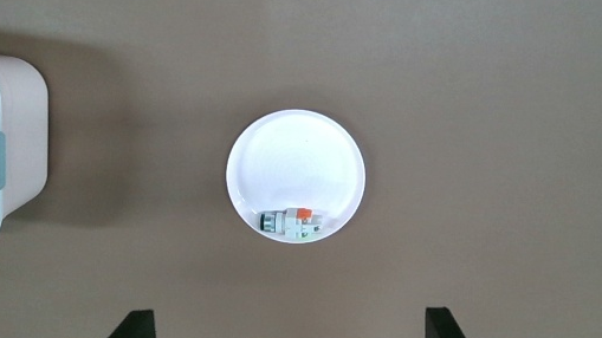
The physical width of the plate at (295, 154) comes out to 18.5 cm.
